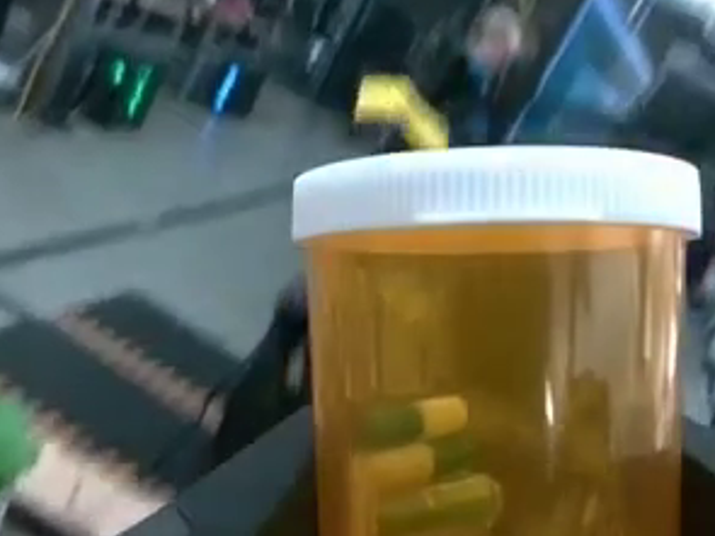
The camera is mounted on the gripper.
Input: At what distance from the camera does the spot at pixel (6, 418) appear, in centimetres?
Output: 57.1 centimetres
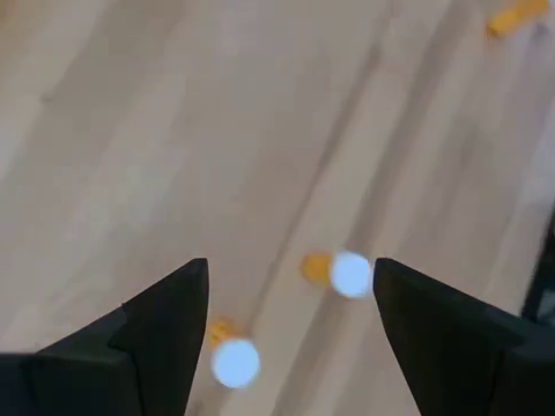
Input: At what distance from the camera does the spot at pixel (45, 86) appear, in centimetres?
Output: 23.7 centimetres
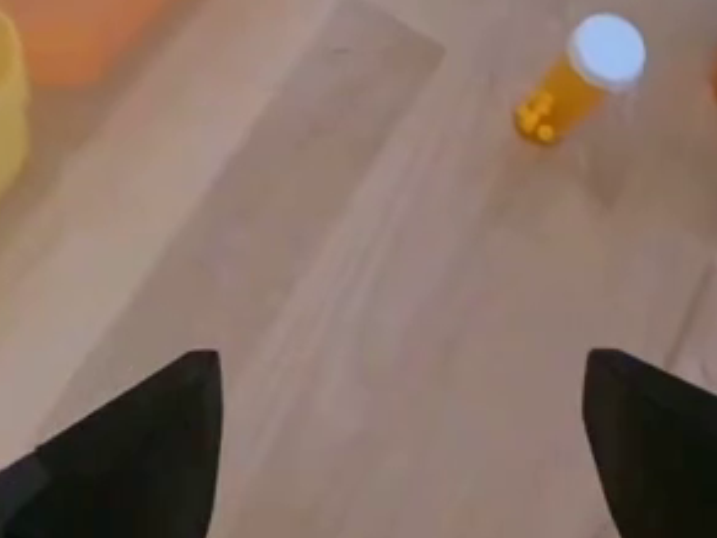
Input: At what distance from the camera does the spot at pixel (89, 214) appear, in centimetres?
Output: 28.6 centimetres
